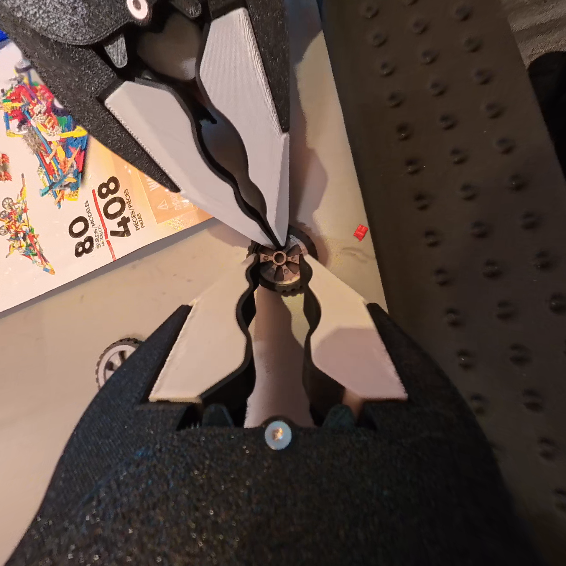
> Which is at a greater distance from the camera, the spot at x=94, y=342 or the spot at x=420, y=26?
That would be the spot at x=94, y=342.
> How far does the spot at x=87, y=161 lie from the point of view of this shot?
0.186 m or so.
> Could you work out the distance between the spot at x=200, y=85 and the spot at x=94, y=342?
They're about 0.186 m apart.
